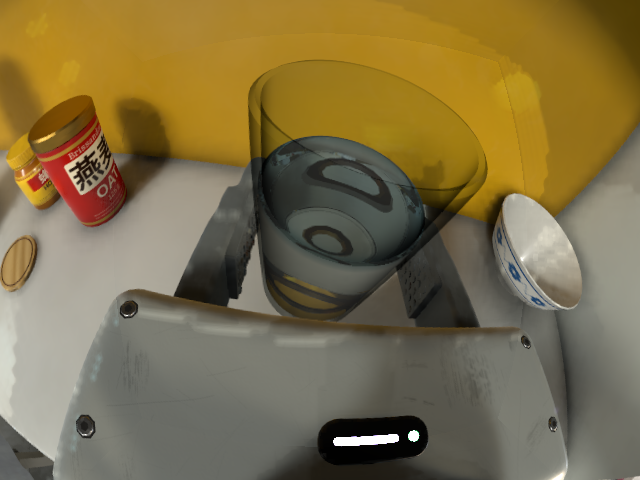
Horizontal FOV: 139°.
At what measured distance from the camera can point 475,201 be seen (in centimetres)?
31.8

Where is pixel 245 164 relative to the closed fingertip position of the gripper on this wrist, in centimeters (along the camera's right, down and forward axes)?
(-9.8, -6.1, 16.6)

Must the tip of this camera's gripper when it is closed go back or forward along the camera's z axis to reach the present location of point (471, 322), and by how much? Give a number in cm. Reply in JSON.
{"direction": "back", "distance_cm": 7.2}

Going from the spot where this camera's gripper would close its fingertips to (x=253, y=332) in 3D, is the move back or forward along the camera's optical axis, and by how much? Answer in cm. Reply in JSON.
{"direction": "back", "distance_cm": 9.8}

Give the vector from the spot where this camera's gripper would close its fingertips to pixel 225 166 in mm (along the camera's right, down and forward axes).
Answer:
(-125, -61, 168)

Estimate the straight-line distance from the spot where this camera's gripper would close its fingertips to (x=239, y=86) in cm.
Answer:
16.6

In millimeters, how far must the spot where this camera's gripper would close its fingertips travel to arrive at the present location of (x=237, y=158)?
202

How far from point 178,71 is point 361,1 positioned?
0.187 m

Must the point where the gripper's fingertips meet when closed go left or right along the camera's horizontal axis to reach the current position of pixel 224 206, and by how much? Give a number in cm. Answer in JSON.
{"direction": "left", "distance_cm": 4.0}

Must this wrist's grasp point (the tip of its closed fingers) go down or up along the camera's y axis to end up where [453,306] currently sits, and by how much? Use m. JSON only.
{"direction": "down", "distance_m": 0.054}

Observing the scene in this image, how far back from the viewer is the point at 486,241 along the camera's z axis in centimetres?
32.8

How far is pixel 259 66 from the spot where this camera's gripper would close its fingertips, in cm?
15.5

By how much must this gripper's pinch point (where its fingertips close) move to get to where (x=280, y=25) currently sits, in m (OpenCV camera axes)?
(-0.039, -0.149, 0.027)

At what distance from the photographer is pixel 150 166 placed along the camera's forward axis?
0.290 metres

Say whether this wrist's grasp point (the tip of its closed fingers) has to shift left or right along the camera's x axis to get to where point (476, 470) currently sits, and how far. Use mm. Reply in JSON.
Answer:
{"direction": "right", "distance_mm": 23}

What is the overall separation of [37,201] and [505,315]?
0.628 m

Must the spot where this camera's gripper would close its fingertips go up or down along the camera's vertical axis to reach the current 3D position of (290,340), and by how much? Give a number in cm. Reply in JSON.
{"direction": "down", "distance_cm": 5.1}

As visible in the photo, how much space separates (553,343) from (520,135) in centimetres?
29.2

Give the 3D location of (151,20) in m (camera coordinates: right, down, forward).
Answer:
(-0.160, -0.209, 0.151)

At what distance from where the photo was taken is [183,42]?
17.7cm
